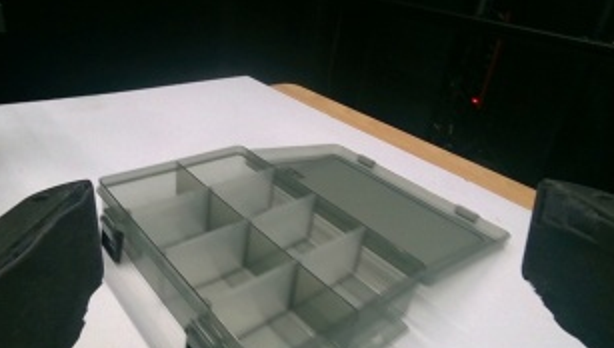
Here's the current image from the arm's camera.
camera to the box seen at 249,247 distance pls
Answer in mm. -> Maybe 296 millimetres.
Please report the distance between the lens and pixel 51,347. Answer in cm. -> Somewhere near 6.7 centimetres.
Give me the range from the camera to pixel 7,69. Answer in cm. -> Maybe 71.3 centimetres.
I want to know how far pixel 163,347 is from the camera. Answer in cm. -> Looks like 23.9 centimetres.
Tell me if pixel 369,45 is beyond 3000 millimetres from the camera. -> no
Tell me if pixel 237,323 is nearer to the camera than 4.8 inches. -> no
